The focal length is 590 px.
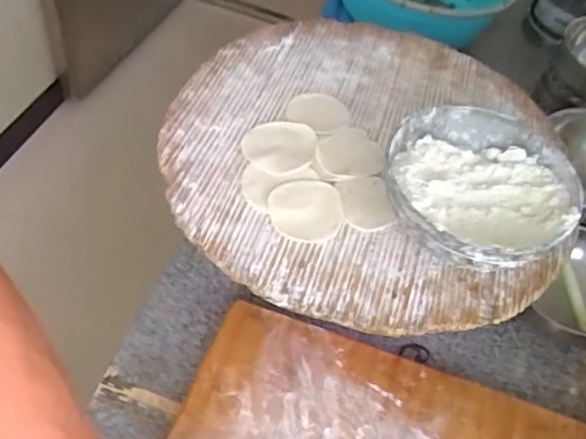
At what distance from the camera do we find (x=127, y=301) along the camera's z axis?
2.048 m

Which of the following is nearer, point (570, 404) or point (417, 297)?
point (417, 297)

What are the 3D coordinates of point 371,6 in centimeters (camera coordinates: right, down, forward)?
(11.6, -31.5, 87.6)

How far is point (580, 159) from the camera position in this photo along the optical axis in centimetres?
68.8

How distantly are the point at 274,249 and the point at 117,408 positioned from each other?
206 millimetres

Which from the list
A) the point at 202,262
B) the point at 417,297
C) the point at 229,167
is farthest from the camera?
the point at 202,262

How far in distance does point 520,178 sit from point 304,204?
19.7cm

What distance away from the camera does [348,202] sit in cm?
56.9

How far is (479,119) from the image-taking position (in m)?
0.555

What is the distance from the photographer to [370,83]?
677 millimetres

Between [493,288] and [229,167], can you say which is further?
[229,167]

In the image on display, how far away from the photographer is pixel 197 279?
64.1 centimetres

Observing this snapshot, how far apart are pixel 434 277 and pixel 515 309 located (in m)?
0.076

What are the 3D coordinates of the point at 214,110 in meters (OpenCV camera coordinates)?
(-0.083, -0.115, 0.631)

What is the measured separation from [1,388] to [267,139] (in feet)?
1.078

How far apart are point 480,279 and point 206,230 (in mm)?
247

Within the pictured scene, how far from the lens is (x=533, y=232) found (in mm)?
488

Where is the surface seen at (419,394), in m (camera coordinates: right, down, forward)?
(0.120, 0.165, 0.557)

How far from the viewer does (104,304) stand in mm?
2042

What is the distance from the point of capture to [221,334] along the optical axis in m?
0.575

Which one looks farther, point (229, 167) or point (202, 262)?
point (202, 262)

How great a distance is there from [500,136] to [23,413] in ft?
1.504

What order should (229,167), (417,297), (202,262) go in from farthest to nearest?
(202,262), (229,167), (417,297)
